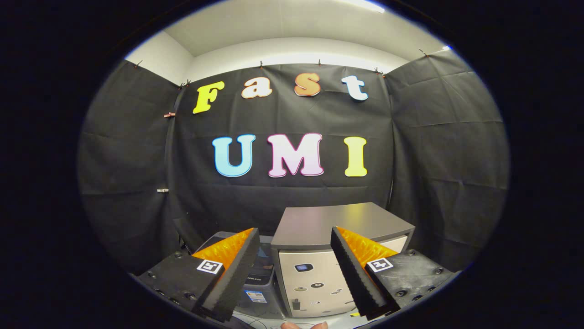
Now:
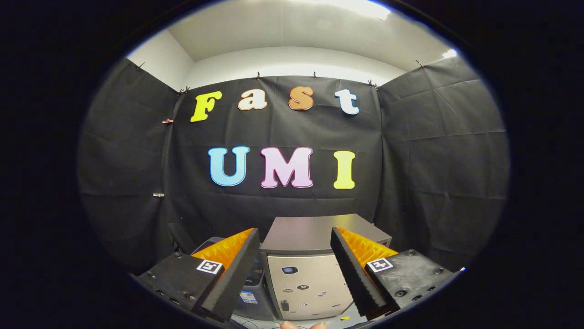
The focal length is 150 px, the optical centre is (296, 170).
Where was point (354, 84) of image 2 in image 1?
[360, 71]
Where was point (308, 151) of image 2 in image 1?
[317, 137]
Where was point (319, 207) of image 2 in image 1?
[330, 196]
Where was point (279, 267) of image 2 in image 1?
[292, 264]
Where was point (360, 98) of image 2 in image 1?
[368, 84]
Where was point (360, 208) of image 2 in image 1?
[374, 196]
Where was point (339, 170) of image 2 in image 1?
[350, 157]
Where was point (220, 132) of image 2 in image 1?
[224, 121]
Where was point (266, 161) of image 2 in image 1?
[273, 149]
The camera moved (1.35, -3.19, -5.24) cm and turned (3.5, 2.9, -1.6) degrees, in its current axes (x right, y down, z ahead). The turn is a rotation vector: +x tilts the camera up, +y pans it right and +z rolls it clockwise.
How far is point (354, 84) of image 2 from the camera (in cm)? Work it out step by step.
Match in image 1: (360, 71)
Lens distortion: too large to triangulate
Estimated depth: about 110.8 cm
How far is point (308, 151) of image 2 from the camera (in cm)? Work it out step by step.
Match in image 1: (317, 137)
Lens distortion: too large to triangulate
Estimated depth: about 102.2 cm
